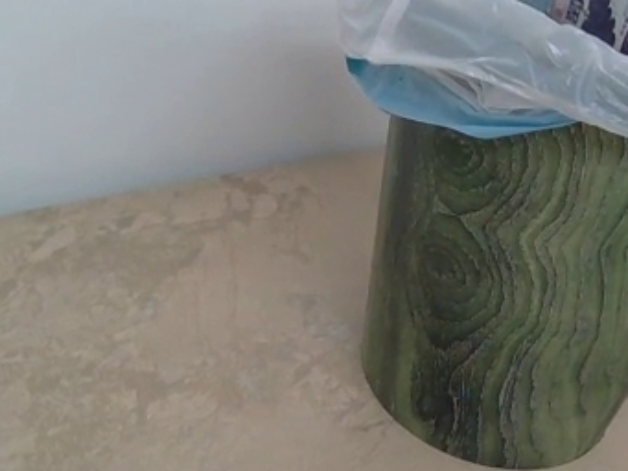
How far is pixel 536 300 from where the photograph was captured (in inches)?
14.28

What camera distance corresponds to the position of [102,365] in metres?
0.477

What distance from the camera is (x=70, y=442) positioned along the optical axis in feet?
1.390

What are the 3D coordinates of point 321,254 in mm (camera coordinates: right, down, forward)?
(8, 17, 613)

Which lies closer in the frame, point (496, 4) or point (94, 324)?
point (496, 4)

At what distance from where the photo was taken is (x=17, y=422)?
432 mm

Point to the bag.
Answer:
(569, 72)

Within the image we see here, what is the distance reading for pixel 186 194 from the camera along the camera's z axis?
66.8cm

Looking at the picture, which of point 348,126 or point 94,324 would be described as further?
point 348,126

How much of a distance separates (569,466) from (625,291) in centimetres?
14.7

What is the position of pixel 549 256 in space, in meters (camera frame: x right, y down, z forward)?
(0.117, 0.010, 0.345)

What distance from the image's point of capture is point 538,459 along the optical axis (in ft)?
1.427

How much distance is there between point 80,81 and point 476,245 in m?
0.385

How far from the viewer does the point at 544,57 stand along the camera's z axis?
28.1cm

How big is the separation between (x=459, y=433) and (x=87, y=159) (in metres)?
0.398

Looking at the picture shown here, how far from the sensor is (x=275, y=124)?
72.5 centimetres

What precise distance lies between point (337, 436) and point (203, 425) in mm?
82

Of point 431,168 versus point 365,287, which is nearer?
point 431,168
